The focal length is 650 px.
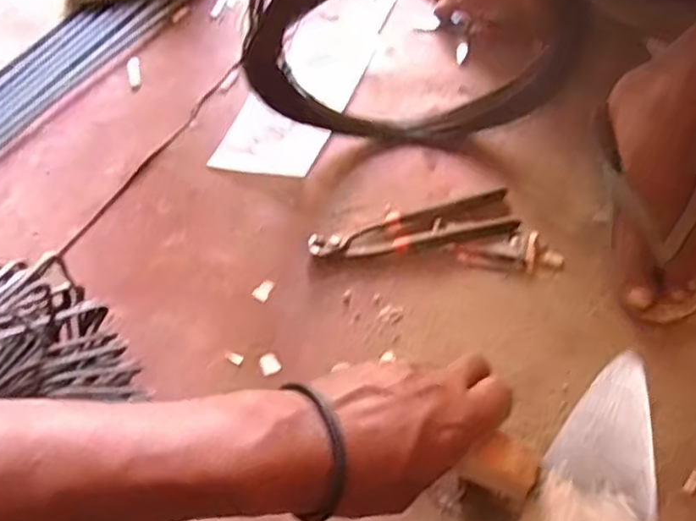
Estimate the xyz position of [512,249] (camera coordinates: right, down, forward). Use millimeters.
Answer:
(176, -11, 681)

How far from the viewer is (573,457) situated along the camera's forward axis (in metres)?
0.351

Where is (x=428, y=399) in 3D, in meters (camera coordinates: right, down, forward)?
(0.040, 0.069, 0.316)

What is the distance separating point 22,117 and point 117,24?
0.176m

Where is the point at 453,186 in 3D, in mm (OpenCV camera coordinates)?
(121, -84, 742)

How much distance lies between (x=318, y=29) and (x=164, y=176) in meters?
0.278

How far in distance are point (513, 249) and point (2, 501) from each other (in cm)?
54.3

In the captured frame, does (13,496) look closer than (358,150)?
Yes

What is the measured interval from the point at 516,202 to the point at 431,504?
34.5 cm

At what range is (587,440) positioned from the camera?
35.2 centimetres

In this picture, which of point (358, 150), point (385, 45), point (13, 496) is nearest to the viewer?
point (13, 496)

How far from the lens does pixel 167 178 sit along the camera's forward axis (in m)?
0.777

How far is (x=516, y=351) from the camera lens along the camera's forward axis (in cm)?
63.3

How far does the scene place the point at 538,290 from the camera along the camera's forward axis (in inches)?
26.15

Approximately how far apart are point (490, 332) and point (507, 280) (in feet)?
0.206

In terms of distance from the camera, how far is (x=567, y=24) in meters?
0.632

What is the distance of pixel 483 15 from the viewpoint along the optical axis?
858 mm

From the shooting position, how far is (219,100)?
830 mm

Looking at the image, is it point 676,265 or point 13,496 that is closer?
point 13,496

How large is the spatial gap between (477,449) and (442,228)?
9.52 inches

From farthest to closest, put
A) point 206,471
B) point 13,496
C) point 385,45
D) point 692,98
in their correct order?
point 385,45 → point 692,98 → point 206,471 → point 13,496

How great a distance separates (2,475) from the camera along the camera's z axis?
242 mm
